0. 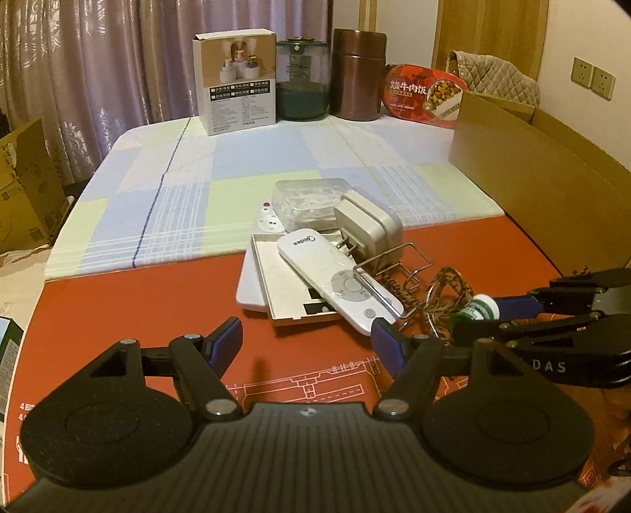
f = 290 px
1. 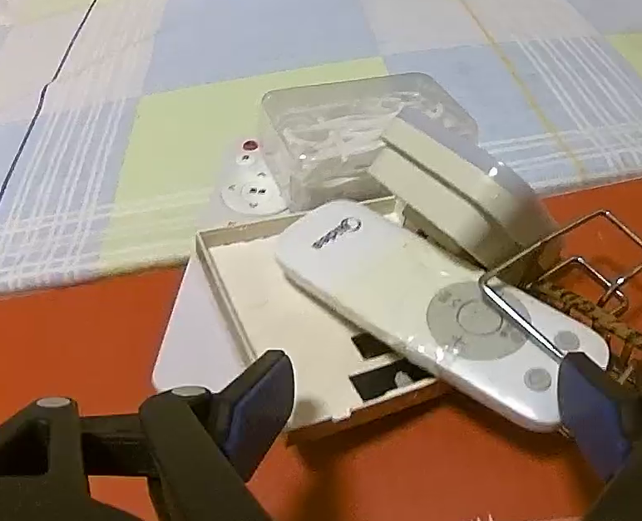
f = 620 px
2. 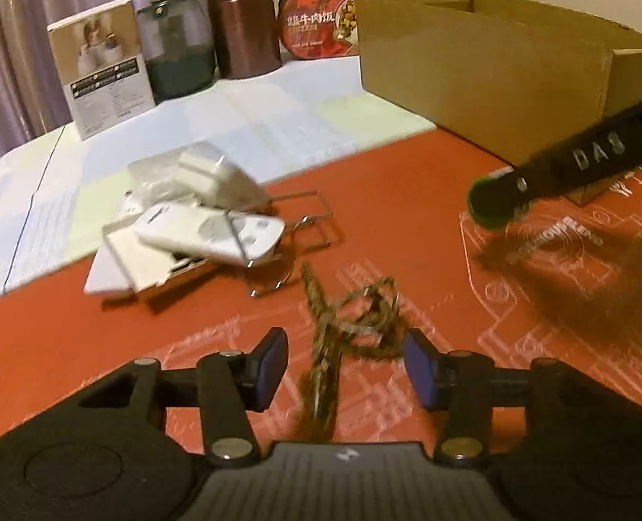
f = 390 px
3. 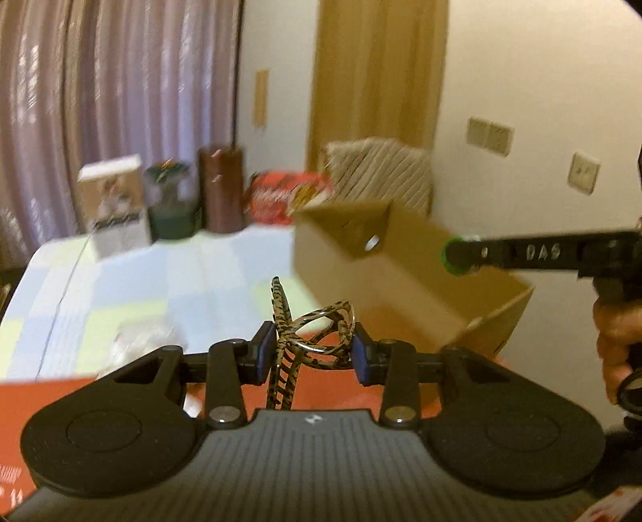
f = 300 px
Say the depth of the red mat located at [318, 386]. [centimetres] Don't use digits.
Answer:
Thirty-five centimetres.
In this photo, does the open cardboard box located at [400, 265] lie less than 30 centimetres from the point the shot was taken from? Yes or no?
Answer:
No.
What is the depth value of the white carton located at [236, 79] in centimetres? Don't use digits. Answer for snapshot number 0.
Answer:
Forty-three centimetres.
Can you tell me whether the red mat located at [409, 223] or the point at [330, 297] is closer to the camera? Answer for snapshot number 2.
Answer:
The point at [330, 297].
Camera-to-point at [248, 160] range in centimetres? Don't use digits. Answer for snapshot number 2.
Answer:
Thirty-seven centimetres.
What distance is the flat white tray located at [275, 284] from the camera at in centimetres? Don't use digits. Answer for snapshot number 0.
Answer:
Twenty-three centimetres.
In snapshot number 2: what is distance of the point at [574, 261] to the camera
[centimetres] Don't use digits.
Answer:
Twenty-three centimetres.
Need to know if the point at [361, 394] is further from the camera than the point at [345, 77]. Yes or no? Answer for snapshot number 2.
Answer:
No.
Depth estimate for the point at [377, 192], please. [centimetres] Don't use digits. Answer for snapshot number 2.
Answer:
Thirty-one centimetres.
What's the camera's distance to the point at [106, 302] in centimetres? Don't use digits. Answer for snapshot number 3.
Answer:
Forty-two centimetres.
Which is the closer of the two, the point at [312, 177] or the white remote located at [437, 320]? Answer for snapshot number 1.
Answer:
The white remote located at [437, 320].
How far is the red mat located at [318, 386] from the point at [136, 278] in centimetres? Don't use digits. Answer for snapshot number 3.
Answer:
Thirty-eight centimetres.
